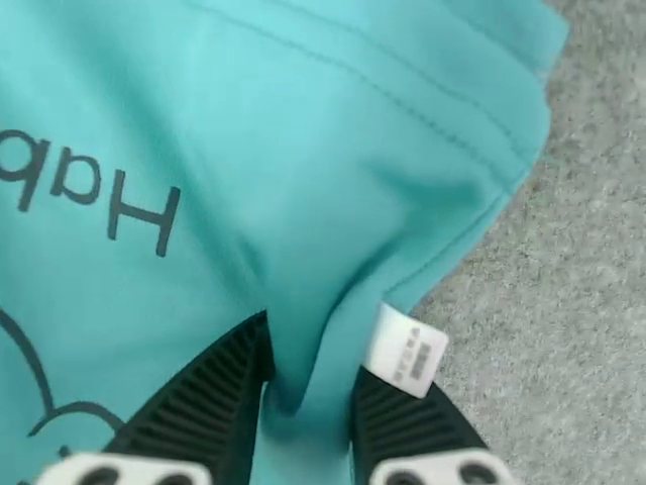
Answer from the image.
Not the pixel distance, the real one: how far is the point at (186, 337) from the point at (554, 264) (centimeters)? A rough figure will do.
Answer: Just about 15 centimeters.
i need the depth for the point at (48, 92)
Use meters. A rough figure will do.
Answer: Roughly 0.13 meters.
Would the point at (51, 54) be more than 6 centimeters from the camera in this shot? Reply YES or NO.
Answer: YES
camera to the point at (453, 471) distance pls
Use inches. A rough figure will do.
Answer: It's roughly 3 inches from the lens.
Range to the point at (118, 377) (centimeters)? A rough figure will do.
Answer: The point at (118, 377) sits about 15 centimeters away.
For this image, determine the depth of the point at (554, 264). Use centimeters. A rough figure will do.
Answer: Its depth is about 20 centimeters.
